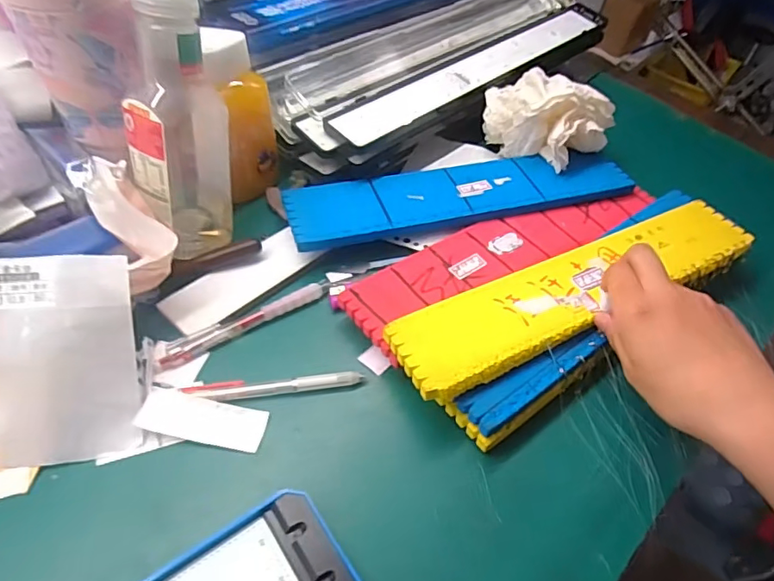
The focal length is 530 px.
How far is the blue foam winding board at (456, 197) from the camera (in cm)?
51.7
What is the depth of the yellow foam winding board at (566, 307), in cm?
44.2
